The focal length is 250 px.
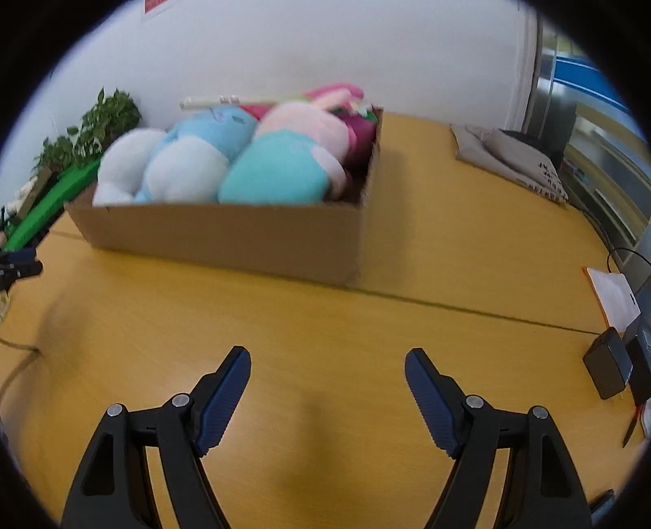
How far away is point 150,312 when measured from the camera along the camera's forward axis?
0.200 metres

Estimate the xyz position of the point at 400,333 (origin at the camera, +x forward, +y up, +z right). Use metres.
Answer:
(0.190, -0.041, 0.058)

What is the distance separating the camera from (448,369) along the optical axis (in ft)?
0.551

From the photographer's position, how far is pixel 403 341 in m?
0.185

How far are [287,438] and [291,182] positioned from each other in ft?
0.594

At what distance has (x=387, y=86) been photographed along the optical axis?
64.1 cm

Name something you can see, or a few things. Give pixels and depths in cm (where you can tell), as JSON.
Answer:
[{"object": "black adapter", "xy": [608, 369]}, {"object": "yellow table", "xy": [426, 261], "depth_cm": 24.1}, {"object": "cardboard box", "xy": [228, 238], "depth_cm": 20.6}]

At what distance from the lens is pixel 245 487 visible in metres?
0.115

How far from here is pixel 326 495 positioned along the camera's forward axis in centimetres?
11.4

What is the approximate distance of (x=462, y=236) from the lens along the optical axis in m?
0.269

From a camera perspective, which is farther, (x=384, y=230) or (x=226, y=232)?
(x=384, y=230)

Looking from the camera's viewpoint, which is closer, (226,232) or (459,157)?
(226,232)

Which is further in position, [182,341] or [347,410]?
[182,341]

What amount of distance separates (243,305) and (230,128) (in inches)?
7.82

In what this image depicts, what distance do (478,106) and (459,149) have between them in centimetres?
43.6

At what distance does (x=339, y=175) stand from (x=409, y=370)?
164mm

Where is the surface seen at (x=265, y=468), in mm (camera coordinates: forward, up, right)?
(125, -121, -40)

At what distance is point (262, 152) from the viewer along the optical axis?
0.183 meters
